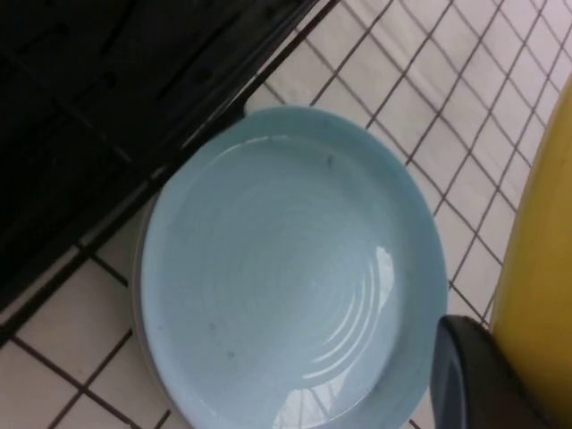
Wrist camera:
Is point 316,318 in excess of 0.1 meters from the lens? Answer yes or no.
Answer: Yes
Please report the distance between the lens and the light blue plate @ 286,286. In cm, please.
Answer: 34 centimeters
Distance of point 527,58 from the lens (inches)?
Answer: 23 inches
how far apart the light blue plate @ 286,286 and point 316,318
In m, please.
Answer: 0.03 meters
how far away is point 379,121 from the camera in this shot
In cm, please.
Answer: 44 centimeters
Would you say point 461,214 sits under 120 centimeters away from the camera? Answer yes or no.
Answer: Yes
